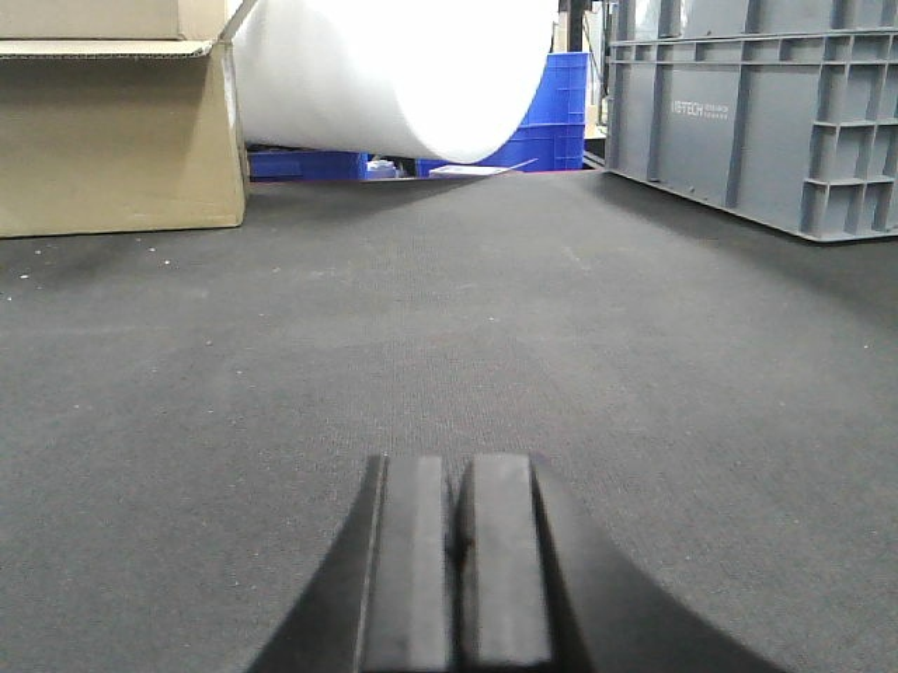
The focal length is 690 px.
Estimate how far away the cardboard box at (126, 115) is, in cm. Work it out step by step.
Actual size ≈ 24.9 cm
Opposite edges: (123, 41), (132, 230)
Apparent size = √((132 − 123)² + (230 − 41)²) = 189 px
Depth = focal length × actual size ÷ apparent size = 690 × 24.9 ÷ 189 = 90.9 cm
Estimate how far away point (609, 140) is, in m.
1.226
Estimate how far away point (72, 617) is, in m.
0.303
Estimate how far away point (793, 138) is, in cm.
82.8
